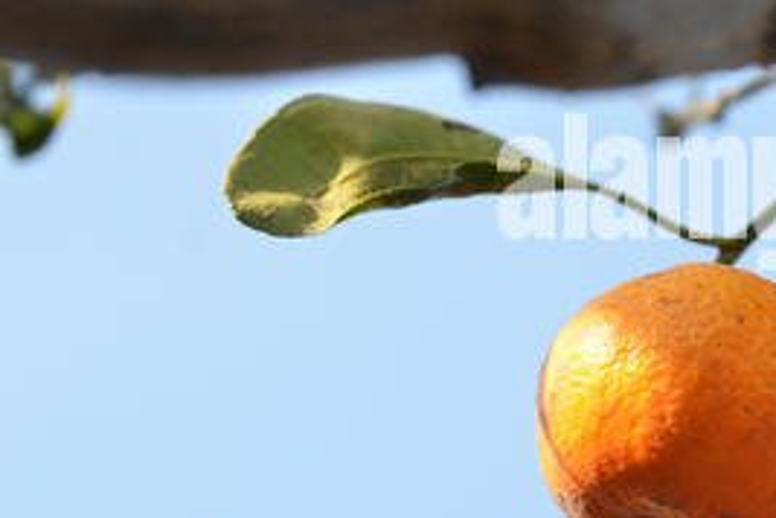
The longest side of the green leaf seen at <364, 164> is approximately 65mm.
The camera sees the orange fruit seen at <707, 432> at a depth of 367mm.
